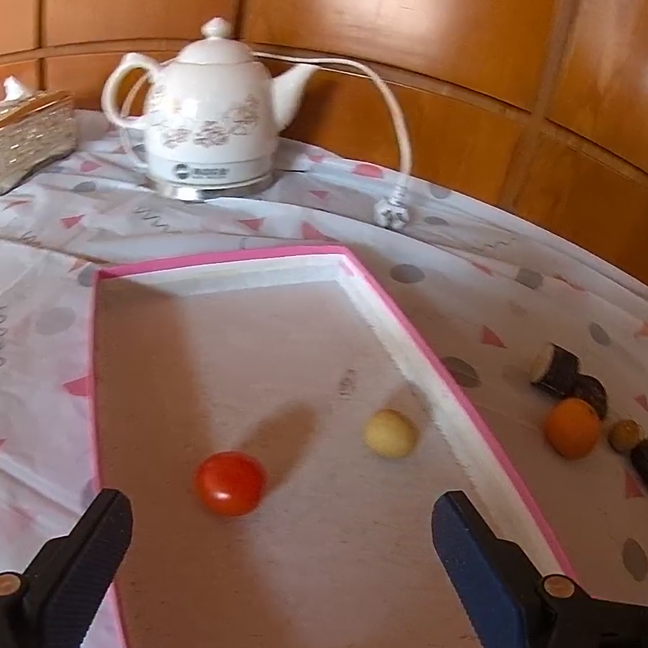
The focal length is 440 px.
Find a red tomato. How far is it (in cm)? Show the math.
Location: (231, 480)
Edge pixels: (195, 483), (264, 483)
Apparent size = 264 - 195 = 69 px
Physical size: about 3.0 cm
Depth = focal length * physical size / apparent size = 440 * 3.0 / 69 = 19.1 cm
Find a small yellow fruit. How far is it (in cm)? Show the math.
Location: (389, 435)
Edge pixels: (369, 419), (411, 450)
Apparent size = sqrt((411 - 369)^2 + (450 - 419)^2) = 52 px
Physical size: about 2.7 cm
Depth = focal length * physical size / apparent size = 440 * 2.7 / 52 = 22.8 cm
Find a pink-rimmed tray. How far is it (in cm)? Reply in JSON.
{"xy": [298, 637], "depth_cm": 15.5}
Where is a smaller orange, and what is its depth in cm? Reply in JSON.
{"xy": [571, 428], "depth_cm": 23.2}
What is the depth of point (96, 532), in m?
0.089
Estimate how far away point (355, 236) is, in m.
0.370
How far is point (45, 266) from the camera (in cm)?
31.8
